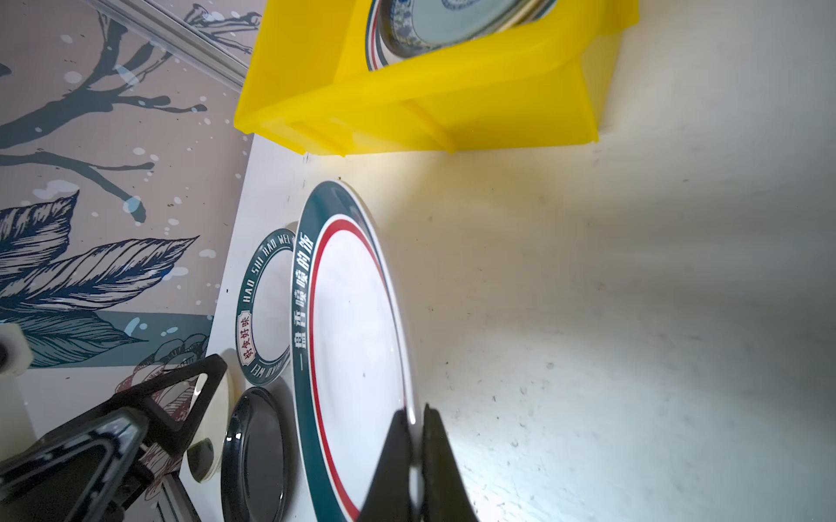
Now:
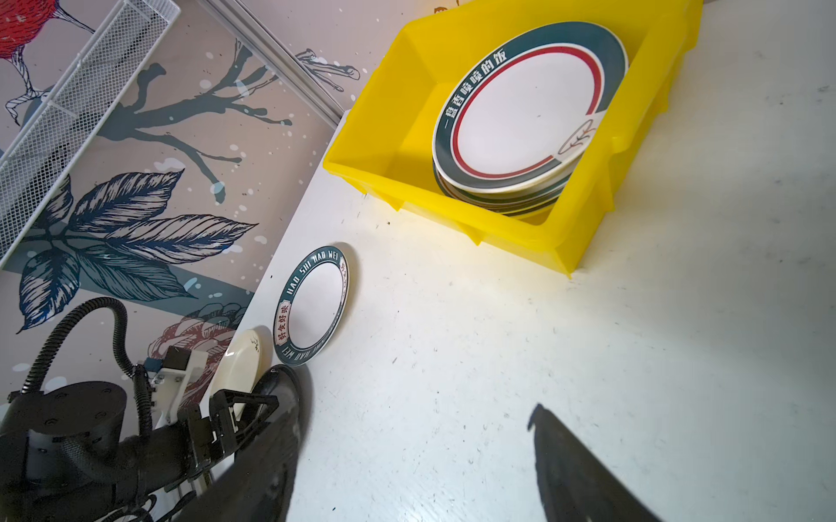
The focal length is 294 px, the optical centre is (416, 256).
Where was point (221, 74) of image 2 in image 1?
[92, 61]
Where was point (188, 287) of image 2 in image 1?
[131, 331]
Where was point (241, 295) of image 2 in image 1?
[203, 322]
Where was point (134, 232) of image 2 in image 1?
[34, 283]
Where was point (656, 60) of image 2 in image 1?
out of view
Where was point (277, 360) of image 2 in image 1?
[247, 384]
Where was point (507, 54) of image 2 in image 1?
out of view
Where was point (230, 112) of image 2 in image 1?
[119, 109]
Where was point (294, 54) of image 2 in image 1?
[182, 18]
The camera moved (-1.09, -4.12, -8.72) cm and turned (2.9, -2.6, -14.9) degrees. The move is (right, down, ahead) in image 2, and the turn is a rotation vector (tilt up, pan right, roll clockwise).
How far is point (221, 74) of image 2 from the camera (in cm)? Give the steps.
In image 1: (92, 61)
Lens distortion: small, but non-square pixels can throw off triangulation
Depth by eye ≈ 58.7 cm
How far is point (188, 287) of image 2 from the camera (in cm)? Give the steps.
In image 1: (131, 331)
Lens distortion: small
Without the rotation = (131, 331) rotated by (-2.9, 2.6, 14.9) degrees = (143, 271)
Disparity in x = 143 - 188 = -45 px
Pixels from centre = 143 - 416 = -273 px
Depth = (focal length · move right - pixels from centre · move ahead) / disparity = (294 · (-1.09) - (-273) · (-8.72)) / (-45) = (-320.46 - 2380.56) / (-45) = -2701.02 / (-45) = 60.0 cm
